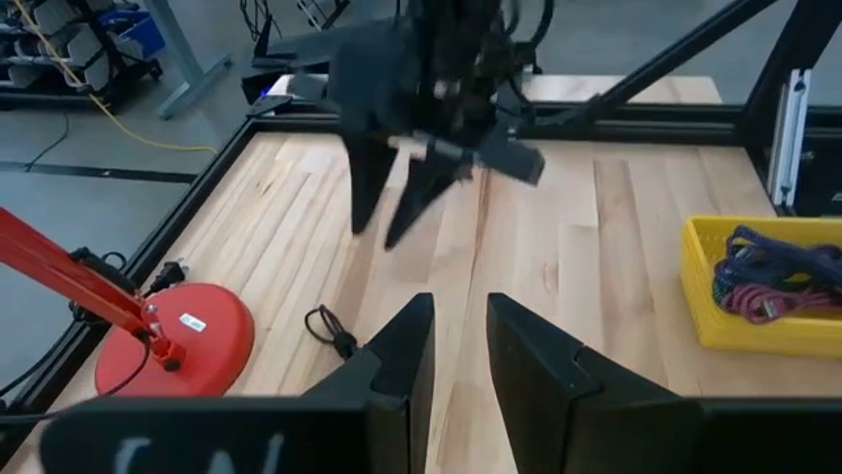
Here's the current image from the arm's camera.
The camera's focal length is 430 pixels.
With the least rotation, the arm should get the red lamp seen at x=191, y=320 off the edge of the image. Should the camera yaw left or right? right
If I draw an arrow from the gripper to the red lamp seen at x=191, y=320, does it point right or left? left
